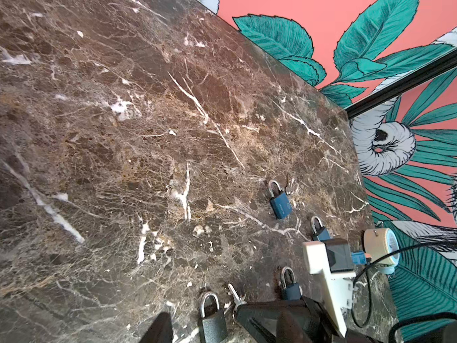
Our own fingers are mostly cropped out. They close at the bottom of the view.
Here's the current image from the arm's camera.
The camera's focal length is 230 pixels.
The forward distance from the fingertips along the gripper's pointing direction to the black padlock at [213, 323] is 4.0 inches.
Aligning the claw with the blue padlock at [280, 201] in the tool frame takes 4.1 inches right and 3.7 inches down.
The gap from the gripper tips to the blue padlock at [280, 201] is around 12.0 inches.
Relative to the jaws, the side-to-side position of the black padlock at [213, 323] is 0.3 inches left.
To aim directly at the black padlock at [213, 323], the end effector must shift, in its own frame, down.
